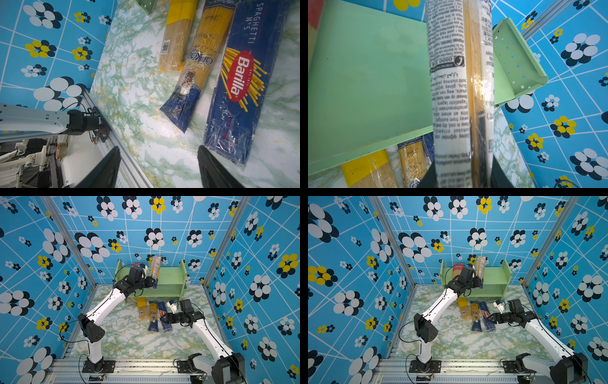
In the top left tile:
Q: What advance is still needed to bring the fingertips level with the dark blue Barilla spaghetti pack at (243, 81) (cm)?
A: 9.8 cm
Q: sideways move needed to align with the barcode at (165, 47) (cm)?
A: 2.4 cm to the right
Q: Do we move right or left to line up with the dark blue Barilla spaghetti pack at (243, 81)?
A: right
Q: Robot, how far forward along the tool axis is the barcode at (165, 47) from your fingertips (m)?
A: 0.249 m
